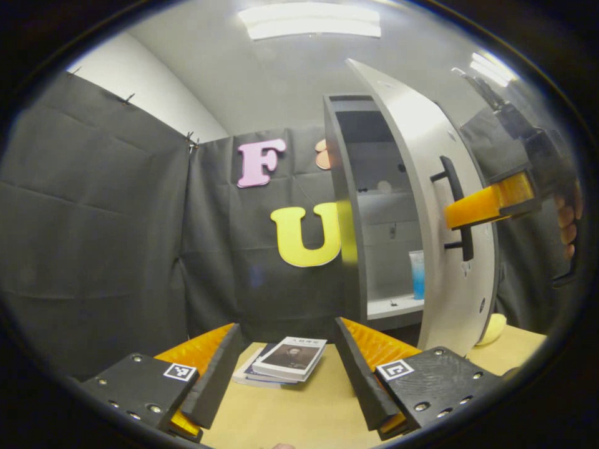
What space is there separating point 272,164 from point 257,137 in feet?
0.960

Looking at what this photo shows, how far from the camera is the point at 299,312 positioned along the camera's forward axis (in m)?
0.875

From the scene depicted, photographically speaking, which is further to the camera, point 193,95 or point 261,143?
point 193,95

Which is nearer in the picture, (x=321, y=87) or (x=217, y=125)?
(x=321, y=87)

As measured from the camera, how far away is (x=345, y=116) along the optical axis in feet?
1.713

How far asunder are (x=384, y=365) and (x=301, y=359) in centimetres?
60.3

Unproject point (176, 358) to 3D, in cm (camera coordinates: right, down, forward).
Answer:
(-6.7, 8.6, 7.1)

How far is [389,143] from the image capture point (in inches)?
29.62

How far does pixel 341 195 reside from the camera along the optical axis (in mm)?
543

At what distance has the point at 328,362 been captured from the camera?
1.975 ft

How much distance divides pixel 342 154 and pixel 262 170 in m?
0.741

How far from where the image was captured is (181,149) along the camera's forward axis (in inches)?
40.20

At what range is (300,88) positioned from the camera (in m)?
1.809

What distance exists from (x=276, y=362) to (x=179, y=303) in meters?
0.620

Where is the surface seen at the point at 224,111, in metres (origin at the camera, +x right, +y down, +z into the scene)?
(-0.936, -1.685, 2.072)

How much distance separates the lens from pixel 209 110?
6.583 feet

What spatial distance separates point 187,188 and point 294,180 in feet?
2.070

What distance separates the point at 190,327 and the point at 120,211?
763 millimetres

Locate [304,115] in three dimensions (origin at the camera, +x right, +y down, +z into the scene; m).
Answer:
(0.099, -1.671, 2.314)

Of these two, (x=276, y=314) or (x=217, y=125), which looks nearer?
(x=276, y=314)

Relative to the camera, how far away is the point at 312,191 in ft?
3.319

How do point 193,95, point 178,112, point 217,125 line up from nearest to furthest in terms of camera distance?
point 178,112 → point 193,95 → point 217,125

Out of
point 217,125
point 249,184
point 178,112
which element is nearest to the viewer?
point 249,184
